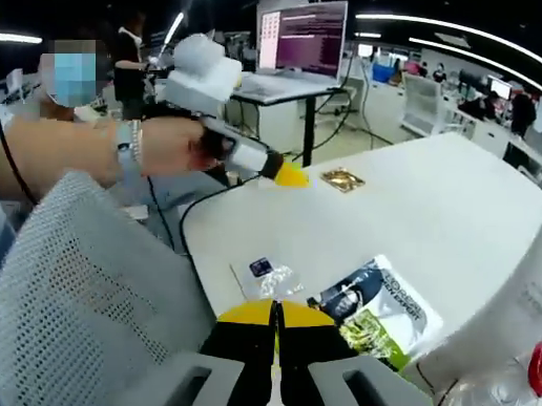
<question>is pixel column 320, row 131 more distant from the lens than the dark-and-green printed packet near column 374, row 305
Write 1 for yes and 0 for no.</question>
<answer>1</answer>
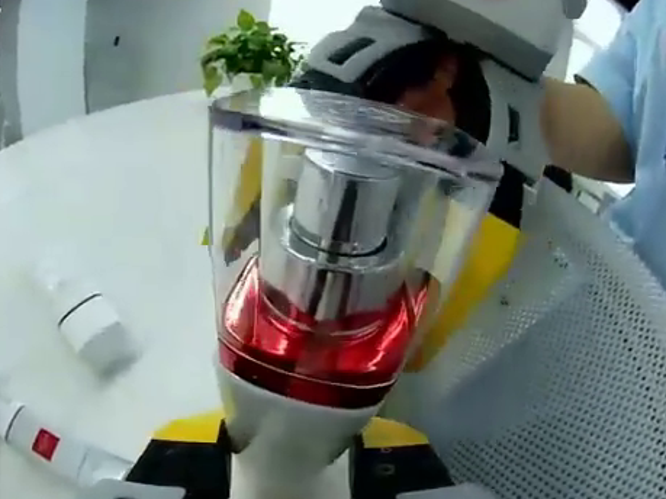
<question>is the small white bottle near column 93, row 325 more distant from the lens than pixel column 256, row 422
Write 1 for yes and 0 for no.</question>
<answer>1</answer>
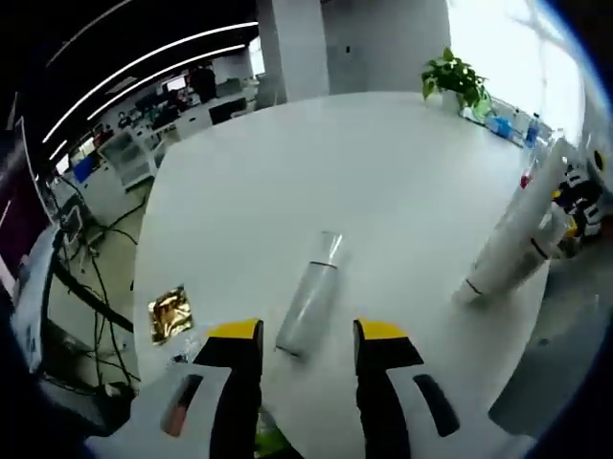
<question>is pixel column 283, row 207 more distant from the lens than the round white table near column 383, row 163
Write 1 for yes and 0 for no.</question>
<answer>0</answer>
